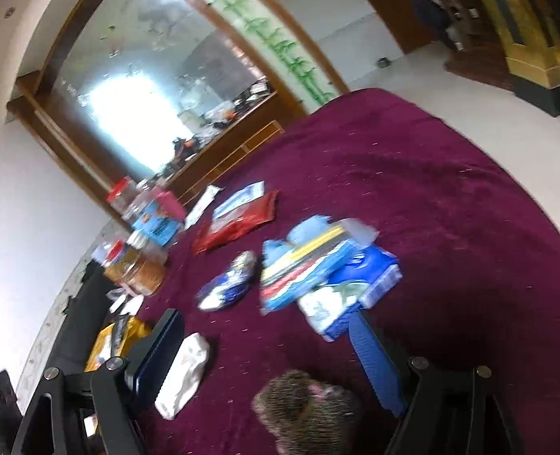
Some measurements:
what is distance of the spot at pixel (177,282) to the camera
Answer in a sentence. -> From the lens, the spot at pixel (177,282) is about 43.1 centimetres away.
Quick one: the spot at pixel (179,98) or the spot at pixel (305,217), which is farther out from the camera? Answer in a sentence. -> Between the spot at pixel (305,217) and the spot at pixel (179,98), the object deeper in the scene is the spot at pixel (179,98).
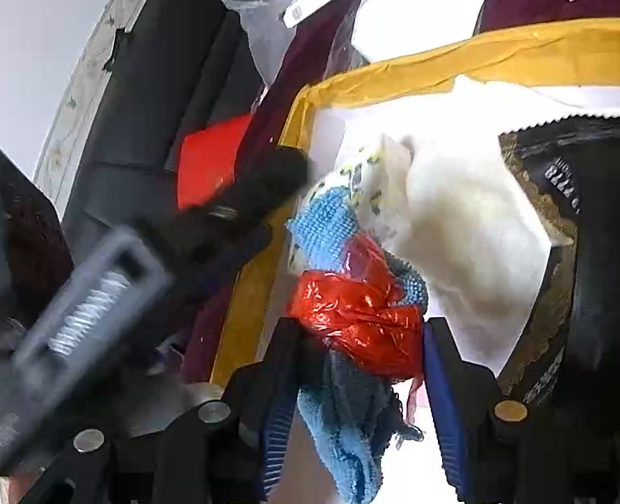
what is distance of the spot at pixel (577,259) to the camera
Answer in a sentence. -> From the lens, the spot at pixel (577,259) is about 10.7 centimetres away.
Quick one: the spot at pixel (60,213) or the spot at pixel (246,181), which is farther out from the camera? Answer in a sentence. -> Between the spot at pixel (246,181) and the spot at pixel (60,213), the object deeper in the scene is the spot at pixel (60,213).
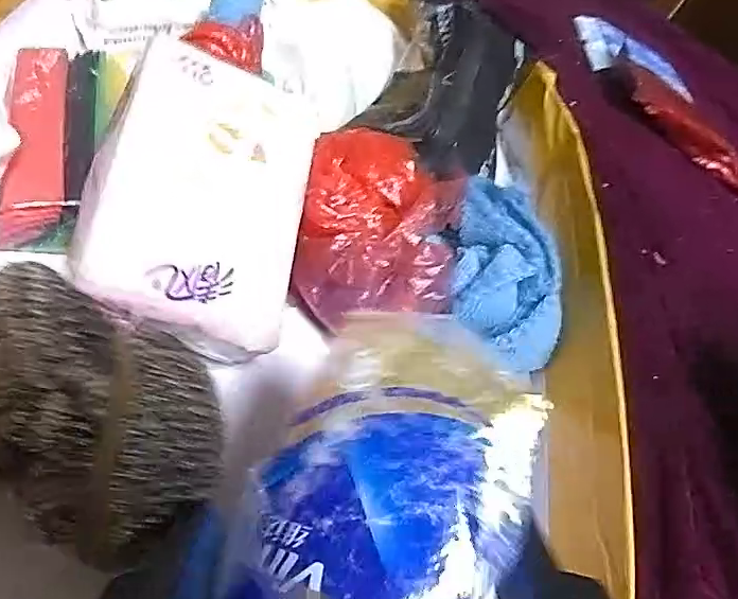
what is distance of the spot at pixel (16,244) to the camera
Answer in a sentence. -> From the lens, the spot at pixel (16,244) is about 14.5 centimetres away.
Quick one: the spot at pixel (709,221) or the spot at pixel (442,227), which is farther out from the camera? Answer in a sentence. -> Between the spot at pixel (442,227) and the spot at pixel (709,221), the object deeper in the scene is the spot at pixel (709,221).
